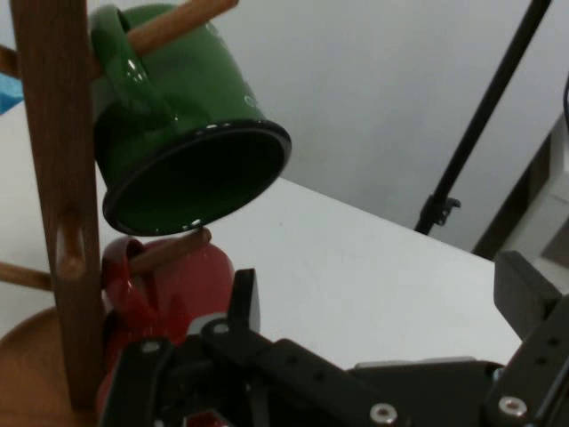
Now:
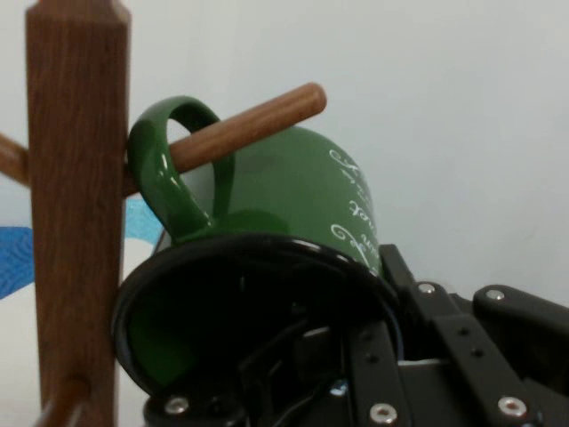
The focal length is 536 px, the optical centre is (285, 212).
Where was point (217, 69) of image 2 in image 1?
out of view
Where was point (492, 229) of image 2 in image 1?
[388, 57]
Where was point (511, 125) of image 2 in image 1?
out of view
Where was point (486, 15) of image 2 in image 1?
out of view
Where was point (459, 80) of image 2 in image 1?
out of view
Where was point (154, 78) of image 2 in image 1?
out of view
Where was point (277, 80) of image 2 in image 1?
out of view
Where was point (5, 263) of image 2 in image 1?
out of view
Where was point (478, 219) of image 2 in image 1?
[376, 48]
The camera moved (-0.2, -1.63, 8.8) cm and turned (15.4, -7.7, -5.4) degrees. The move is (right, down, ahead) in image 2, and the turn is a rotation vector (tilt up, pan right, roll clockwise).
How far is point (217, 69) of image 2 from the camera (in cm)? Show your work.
In image 1: out of view, so can't triangulate
Depth ≈ 69.3 cm
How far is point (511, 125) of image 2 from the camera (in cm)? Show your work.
In image 1: out of view, so can't triangulate
Depth ≈ 66.4 cm
